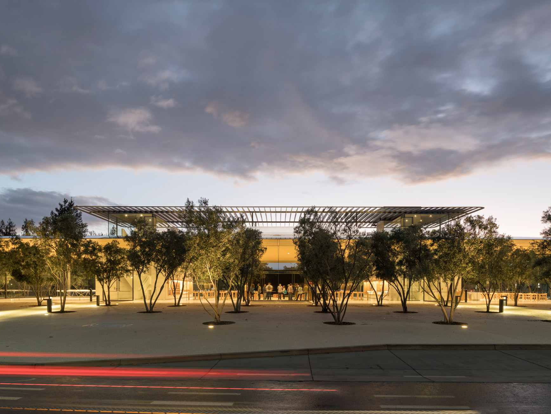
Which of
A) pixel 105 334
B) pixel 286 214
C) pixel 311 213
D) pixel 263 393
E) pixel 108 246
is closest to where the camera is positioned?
pixel 263 393

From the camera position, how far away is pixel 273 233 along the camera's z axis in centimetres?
4619

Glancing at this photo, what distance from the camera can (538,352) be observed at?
13.0 metres

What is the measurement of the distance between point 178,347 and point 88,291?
38.2 m

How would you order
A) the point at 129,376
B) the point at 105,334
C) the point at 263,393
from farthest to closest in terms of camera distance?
the point at 105,334 > the point at 129,376 > the point at 263,393

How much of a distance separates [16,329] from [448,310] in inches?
989

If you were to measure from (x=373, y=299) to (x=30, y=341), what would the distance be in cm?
3553

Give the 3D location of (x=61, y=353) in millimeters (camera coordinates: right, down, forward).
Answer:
(-5748, 3945, 11931)

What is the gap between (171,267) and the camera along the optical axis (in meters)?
28.2

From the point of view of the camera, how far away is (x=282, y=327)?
1858 centimetres

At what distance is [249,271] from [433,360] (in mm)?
18917

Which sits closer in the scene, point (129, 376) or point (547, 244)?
point (129, 376)

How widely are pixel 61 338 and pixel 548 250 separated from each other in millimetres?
22030

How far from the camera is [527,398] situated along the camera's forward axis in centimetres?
785

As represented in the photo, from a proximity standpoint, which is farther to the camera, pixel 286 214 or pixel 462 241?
pixel 286 214

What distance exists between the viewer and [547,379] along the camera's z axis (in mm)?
9472

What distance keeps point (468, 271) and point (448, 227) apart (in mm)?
2345

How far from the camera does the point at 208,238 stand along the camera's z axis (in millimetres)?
19969

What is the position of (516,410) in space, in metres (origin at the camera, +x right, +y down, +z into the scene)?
(3.80, 3.20, 7.03)

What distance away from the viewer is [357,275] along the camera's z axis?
2133 centimetres

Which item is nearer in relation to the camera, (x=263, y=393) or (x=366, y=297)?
(x=263, y=393)

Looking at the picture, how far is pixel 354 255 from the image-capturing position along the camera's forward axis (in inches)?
854

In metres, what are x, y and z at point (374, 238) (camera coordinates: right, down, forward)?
(6.35, 2.05, 28.66)
